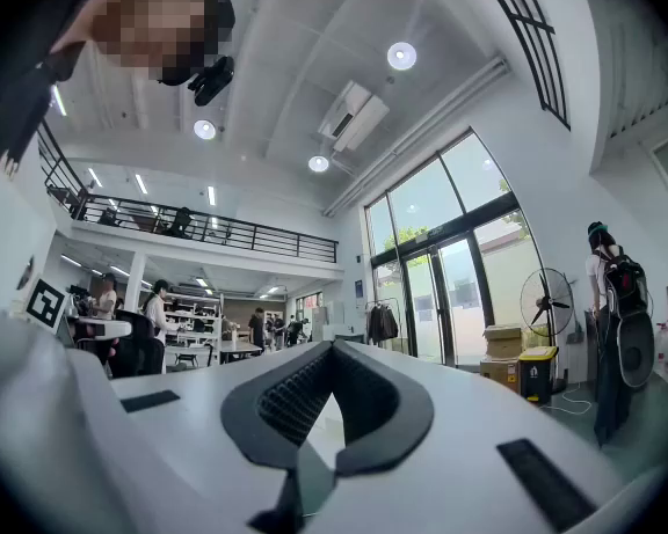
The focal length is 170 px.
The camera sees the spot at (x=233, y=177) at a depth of 421.8 centimetres.
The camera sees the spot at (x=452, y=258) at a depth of 272.2 centimetres.
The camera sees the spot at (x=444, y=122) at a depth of 248.4 centimetres.
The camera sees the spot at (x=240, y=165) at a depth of 429.4 centimetres.
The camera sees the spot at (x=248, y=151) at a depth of 420.9 centimetres.
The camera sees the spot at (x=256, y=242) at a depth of 420.8 centimetres.
